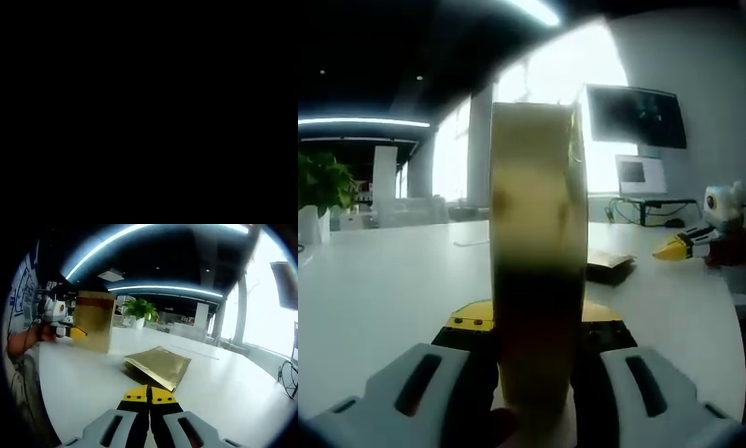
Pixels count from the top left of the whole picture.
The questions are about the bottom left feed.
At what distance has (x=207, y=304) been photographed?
14.480 ft

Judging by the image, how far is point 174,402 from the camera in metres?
0.073

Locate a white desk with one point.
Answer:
(242,397)

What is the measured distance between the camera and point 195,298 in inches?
171.36

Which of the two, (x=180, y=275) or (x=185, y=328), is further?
(x=180, y=275)

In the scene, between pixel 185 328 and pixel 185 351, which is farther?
pixel 185 328

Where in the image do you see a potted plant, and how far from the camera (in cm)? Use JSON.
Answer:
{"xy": [139, 312], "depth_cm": 90.2}

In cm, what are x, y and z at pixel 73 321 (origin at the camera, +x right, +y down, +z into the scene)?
(-23.4, -5.0, 21.6)

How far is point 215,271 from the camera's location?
2.112 m

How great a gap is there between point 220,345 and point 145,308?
2139 millimetres

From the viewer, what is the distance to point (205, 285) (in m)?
3.031

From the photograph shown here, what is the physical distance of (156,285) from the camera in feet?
12.566

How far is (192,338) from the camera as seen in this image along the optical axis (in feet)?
3.788

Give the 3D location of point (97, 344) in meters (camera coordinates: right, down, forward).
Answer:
(-0.158, 0.015, 0.250)

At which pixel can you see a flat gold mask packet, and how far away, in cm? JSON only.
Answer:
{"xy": [158, 364], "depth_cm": 20.6}

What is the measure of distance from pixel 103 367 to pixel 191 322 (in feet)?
18.959

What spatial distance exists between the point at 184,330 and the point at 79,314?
3.843 feet

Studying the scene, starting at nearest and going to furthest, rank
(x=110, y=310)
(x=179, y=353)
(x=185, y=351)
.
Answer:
1. (x=110, y=310)
2. (x=179, y=353)
3. (x=185, y=351)

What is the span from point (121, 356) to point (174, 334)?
105.5cm

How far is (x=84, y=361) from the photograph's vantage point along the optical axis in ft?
0.598
